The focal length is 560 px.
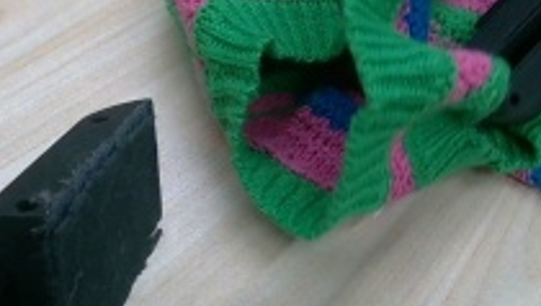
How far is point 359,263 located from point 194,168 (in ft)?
0.17

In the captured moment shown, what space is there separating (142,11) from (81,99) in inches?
1.56

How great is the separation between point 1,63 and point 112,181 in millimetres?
108

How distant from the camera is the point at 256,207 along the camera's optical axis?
157 millimetres

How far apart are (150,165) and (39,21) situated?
0.11 metres

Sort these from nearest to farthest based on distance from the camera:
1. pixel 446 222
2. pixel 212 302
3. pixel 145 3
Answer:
pixel 212 302, pixel 446 222, pixel 145 3

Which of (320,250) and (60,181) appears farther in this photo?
(320,250)

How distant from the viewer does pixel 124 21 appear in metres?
0.18

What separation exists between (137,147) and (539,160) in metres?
0.13

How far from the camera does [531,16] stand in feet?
0.46

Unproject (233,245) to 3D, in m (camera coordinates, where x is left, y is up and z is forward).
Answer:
(0.009, -0.024, 0.150)

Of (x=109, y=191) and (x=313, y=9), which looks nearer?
(x=109, y=191)

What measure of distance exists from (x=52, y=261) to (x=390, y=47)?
82 millimetres

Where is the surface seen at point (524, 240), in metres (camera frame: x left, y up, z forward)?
(-0.076, -0.026, 0.164)

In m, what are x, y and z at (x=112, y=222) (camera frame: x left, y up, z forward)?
(0.022, -0.009, 0.082)

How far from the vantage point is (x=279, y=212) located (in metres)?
0.15

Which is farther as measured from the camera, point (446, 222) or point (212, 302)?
point (446, 222)

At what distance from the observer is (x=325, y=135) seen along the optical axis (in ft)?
0.51

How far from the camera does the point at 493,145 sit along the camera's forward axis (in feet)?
0.53

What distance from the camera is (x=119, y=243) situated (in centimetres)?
8.5

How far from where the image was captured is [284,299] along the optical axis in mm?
145

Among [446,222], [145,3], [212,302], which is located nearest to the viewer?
[212,302]

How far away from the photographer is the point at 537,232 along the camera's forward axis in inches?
6.56
